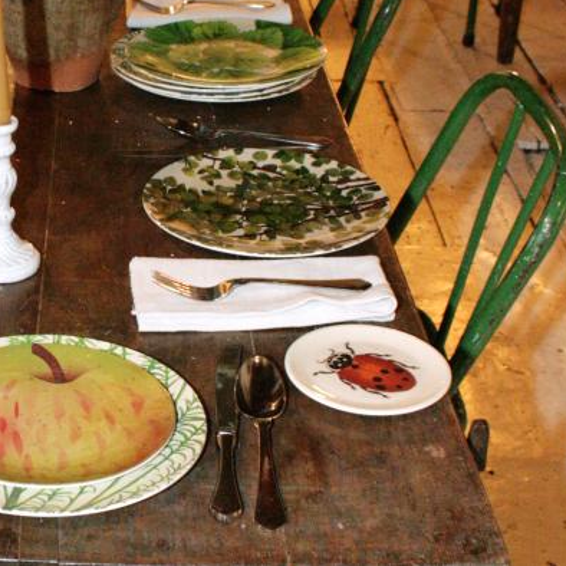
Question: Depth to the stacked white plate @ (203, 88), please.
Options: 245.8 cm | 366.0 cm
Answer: 245.8 cm

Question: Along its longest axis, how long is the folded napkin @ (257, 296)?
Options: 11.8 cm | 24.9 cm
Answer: 24.9 cm

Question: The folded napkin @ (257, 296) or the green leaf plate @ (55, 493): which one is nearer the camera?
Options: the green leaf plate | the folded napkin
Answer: the green leaf plate

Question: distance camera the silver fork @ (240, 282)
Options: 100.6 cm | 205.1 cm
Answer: 205.1 cm

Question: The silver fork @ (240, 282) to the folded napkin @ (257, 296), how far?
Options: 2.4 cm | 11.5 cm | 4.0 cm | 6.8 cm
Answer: 2.4 cm

